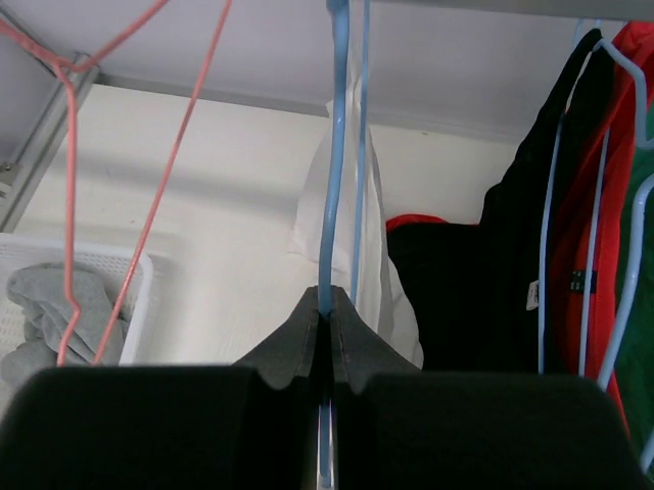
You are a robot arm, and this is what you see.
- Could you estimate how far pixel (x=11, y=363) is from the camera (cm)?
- roughly 53.3 cm
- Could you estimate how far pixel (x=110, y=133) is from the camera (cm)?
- roughly 73.2 cm
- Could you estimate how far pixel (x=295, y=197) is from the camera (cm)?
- roughly 64.2 cm
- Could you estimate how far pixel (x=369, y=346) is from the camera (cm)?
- roughly 9.0 cm
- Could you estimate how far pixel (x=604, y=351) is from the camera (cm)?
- roughly 23.5 cm
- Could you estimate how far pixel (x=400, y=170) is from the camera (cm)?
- roughly 63.3 cm
